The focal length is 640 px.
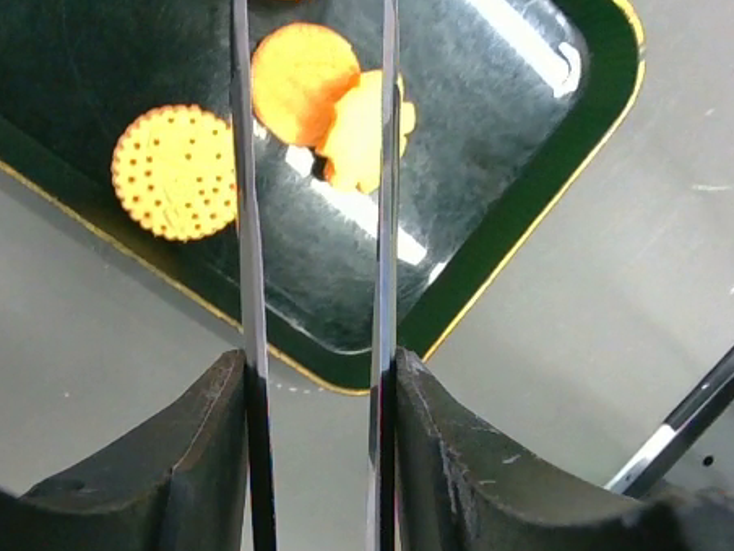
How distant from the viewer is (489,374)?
0.291m

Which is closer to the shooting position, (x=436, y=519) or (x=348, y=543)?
(x=436, y=519)

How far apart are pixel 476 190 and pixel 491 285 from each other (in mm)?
43

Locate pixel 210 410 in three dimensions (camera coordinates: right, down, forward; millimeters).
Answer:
(-26, 23, 104)

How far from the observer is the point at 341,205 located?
251mm

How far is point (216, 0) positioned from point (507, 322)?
17.7cm

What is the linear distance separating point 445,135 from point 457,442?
18.2 cm

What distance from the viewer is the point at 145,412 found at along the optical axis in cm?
25.4

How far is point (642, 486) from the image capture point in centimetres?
32.8

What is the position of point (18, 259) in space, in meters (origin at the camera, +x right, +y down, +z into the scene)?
(-0.130, -0.006, 0.227)

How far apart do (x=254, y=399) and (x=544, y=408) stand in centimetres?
20.6

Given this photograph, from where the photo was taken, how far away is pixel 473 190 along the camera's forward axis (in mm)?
263

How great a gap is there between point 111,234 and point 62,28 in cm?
7.2

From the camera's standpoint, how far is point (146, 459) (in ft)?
0.272

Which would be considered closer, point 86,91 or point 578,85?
point 86,91

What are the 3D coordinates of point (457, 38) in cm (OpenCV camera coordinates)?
(3.4, -9.0, 24.6)

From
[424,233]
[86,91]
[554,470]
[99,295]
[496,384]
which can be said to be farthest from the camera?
[496,384]

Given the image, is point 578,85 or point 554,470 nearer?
point 554,470

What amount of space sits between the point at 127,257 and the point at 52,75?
0.070m

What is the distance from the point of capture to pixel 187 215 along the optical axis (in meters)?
0.225

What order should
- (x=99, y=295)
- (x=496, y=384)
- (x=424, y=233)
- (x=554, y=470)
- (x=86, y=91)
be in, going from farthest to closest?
(x=496, y=384), (x=424, y=233), (x=99, y=295), (x=86, y=91), (x=554, y=470)

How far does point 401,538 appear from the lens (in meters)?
0.126

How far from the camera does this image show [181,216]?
0.736 feet
